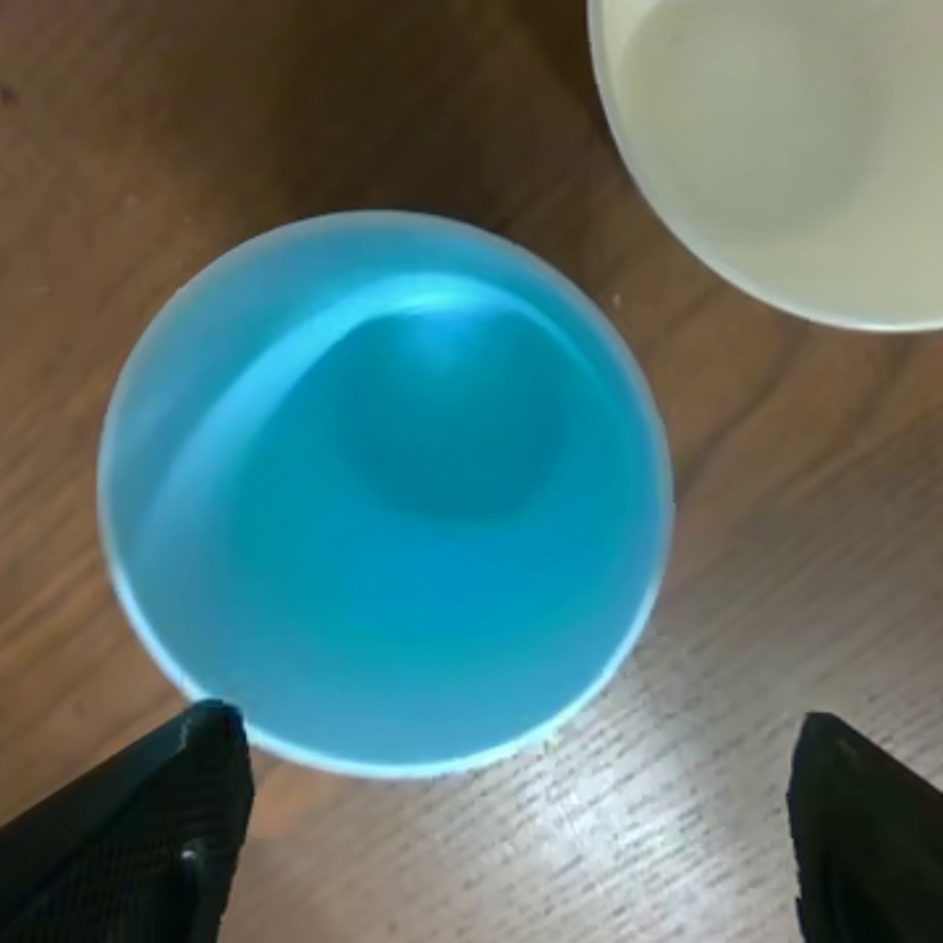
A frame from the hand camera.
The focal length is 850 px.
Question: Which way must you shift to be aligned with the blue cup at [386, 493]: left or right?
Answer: left

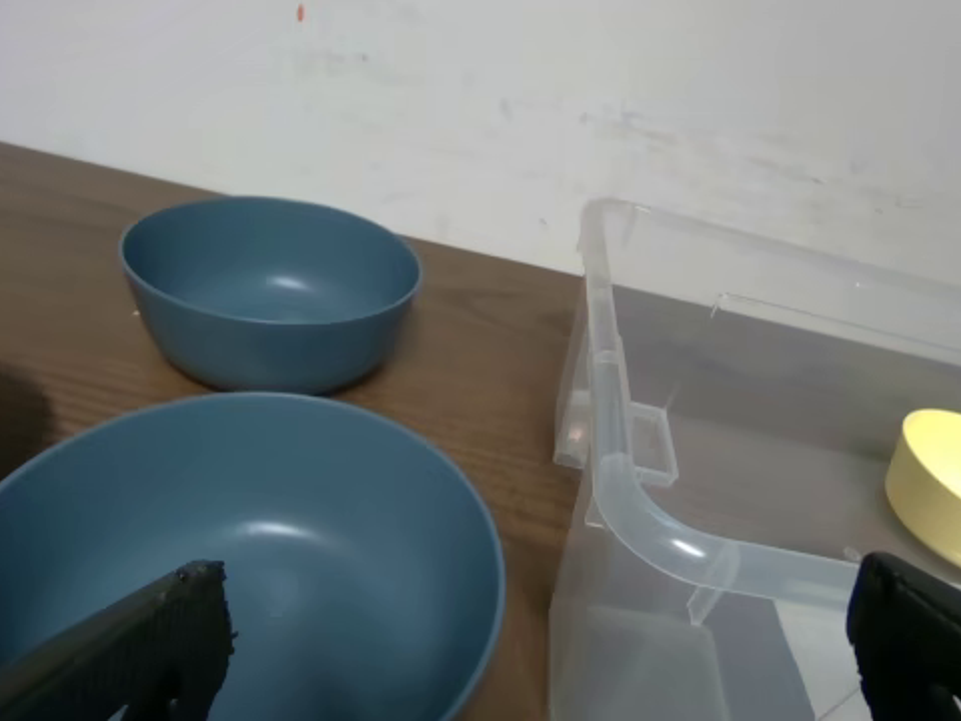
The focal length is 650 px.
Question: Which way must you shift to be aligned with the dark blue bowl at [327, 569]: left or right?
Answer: left

